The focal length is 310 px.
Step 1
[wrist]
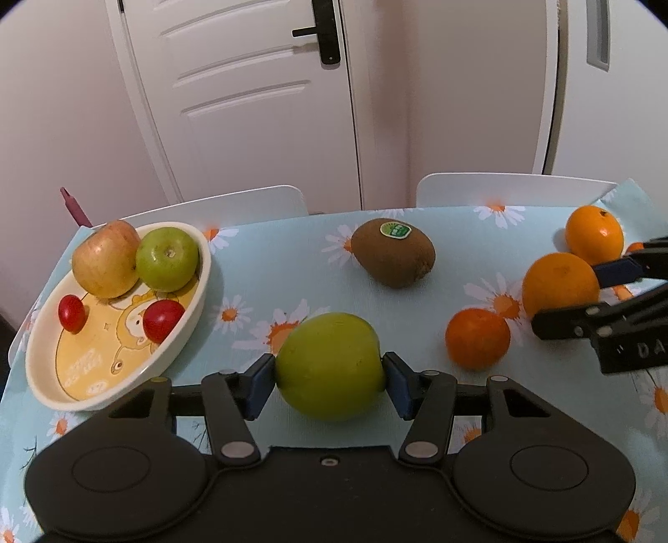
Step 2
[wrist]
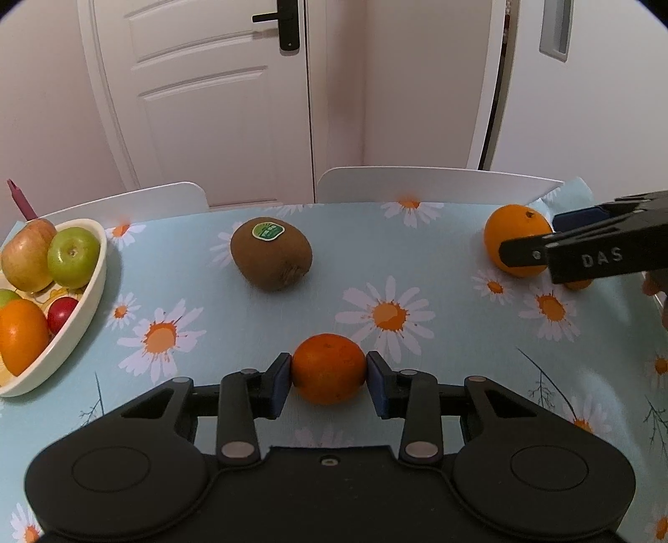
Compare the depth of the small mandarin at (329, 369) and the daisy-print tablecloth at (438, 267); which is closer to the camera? The small mandarin.
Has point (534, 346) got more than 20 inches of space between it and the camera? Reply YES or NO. NO.
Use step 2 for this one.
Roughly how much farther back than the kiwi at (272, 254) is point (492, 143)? 4.6 inches.
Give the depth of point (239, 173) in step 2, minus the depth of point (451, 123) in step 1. 22.2 inches.
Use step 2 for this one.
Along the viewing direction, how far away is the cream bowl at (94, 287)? 7.0 inches.
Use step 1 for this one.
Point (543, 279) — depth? 6.3 inches.
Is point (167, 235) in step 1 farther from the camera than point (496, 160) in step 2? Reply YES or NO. NO.
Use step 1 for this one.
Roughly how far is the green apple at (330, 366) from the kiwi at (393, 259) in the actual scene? 3.9 inches.
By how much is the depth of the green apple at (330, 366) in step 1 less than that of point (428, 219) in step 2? 5.4 inches.
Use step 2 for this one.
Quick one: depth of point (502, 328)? 7.4 inches.
